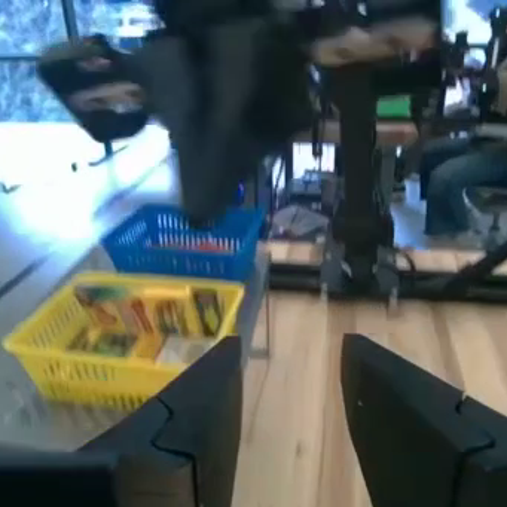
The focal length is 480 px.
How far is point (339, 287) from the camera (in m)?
0.77
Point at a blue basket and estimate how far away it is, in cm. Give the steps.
Pixel: (152, 243)
Endpoints: (109, 234), (256, 246)
Apparent size = √((256 − 109)² + (246 − 234)²) = 147 px
True size ≈ 15.5 cm
Distance from the camera = focal length × true size / apparent size = 480 × 15.5 / 147 = 50.6 cm
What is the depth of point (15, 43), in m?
4.53
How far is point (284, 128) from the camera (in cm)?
21.0
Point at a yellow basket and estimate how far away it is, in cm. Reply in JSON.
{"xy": [76, 376], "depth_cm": 36.5}
